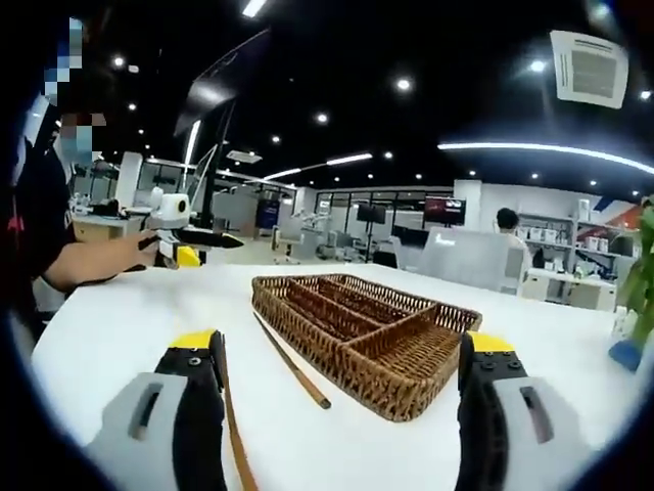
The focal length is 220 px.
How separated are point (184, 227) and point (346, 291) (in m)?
0.353

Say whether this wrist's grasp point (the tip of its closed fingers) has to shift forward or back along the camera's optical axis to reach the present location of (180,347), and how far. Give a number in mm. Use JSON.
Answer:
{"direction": "back", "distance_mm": 56}

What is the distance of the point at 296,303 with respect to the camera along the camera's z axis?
40.2 centimetres

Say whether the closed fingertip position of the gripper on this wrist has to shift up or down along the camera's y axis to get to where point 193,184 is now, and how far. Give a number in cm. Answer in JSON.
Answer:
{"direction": "up", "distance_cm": 26.0}

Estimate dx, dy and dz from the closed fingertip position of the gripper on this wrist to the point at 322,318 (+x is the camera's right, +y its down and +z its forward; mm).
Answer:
(-38, 80, 216)

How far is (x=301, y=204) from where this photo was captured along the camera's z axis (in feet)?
18.382

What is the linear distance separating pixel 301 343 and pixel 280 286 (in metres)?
0.197

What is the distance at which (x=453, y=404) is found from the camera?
154 millimetres

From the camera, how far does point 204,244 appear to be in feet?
1.198

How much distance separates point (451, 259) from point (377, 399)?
963 millimetres

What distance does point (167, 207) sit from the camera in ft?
0.959

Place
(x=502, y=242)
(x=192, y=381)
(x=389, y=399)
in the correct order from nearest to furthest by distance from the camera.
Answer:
(x=192, y=381)
(x=389, y=399)
(x=502, y=242)

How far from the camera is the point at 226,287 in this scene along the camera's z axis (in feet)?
1.434

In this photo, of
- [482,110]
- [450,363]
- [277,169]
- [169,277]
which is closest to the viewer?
[450,363]

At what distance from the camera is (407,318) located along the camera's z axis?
28.2 cm

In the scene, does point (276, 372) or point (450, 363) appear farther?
point (276, 372)

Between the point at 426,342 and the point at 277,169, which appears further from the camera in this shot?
the point at 277,169

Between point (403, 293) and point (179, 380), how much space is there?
421 mm

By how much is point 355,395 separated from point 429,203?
306.9 centimetres

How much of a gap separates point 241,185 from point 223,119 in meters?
5.139

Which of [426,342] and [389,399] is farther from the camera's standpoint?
[426,342]

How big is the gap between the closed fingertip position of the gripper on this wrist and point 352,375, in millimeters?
93

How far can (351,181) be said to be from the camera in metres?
5.670

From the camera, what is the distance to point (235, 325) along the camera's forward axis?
0.291 meters

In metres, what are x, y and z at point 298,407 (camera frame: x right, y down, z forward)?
(-0.039, 0.165, 0.159)

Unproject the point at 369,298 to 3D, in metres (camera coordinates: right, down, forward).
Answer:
(0.056, 0.111, 0.383)

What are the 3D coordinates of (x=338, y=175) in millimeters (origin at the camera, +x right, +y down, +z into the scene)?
(3, -1663, 5628)
